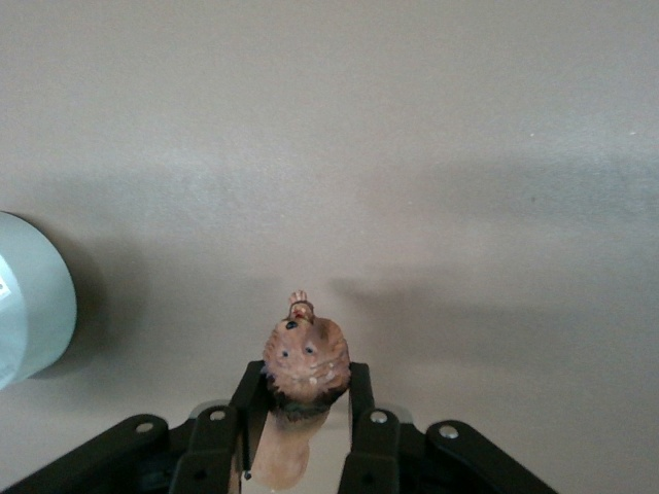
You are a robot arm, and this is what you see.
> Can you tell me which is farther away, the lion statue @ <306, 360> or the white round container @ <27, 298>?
The white round container, by depth.
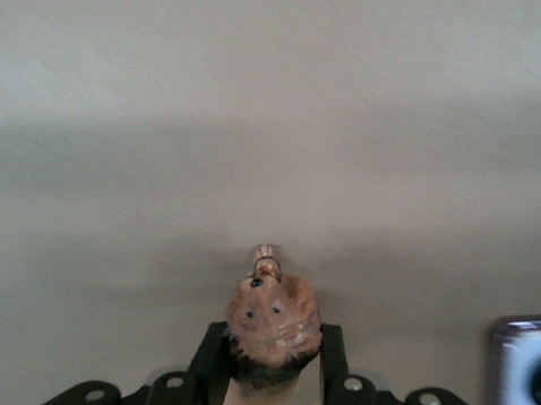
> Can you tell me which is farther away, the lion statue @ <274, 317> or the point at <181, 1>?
The point at <181, 1>, by depth.
